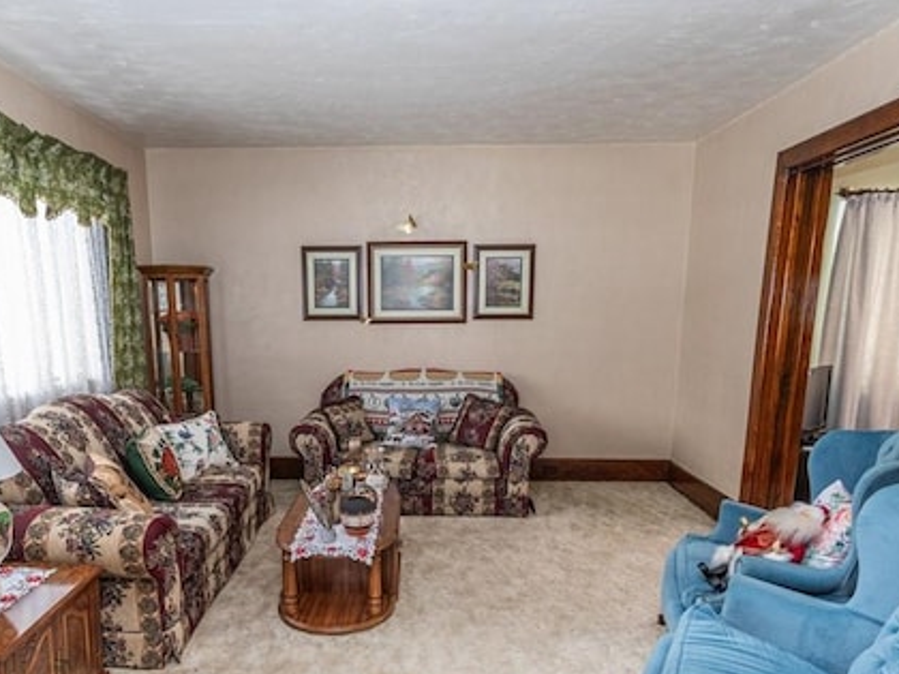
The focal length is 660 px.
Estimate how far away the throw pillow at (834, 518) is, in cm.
225.2
